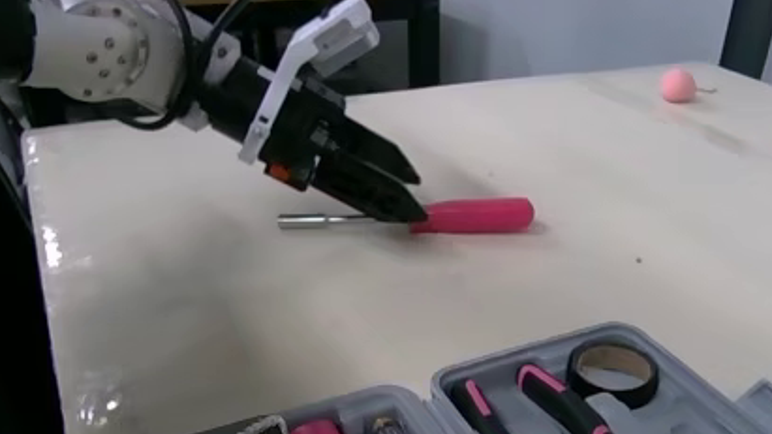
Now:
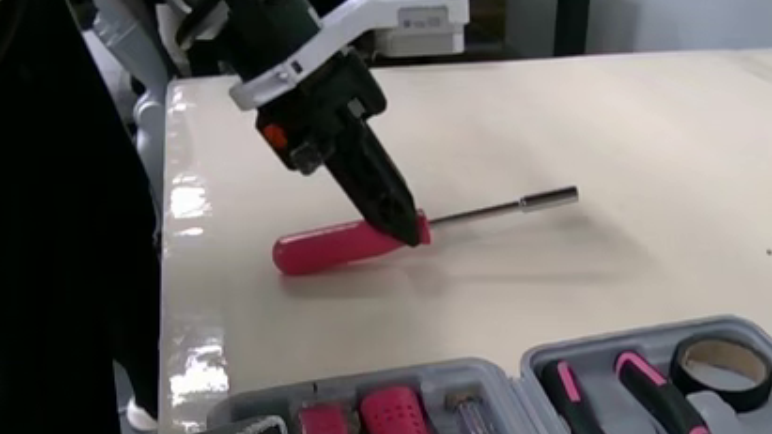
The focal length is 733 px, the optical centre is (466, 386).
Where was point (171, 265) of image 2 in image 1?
[59, 324]
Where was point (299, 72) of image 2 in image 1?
moved
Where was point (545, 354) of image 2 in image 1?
[452, 374]
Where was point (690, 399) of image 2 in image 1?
[588, 401]
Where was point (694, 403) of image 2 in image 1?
[592, 404]
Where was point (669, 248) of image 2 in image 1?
[549, 264]
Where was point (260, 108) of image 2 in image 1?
moved
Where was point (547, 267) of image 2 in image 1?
[440, 292]
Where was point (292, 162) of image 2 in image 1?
moved
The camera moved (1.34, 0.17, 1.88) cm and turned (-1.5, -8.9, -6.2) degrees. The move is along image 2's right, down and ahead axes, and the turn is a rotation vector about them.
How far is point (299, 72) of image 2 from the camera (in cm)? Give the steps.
Match in image 1: it moved, so can't triangulate
Estimated depth ≈ 33.4 cm
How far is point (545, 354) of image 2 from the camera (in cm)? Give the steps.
Match in image 1: (452, 374)
Lens distortion: small
With the camera's turn undone = (452, 374) rotated by (1.5, 8.9, 6.2) degrees = (569, 359)
Parallax in x = 569 - 545 = 24 px
Pixels from centre = 569 - 466 = 103 px
Depth = (focal length · move right - pixels from centre · move ahead) / parallax = (733 · 1.34 - 103 · 1.88) / 24 = (982.22 - 193.64) / 24 = 788.58 / 24 = 32.9 cm
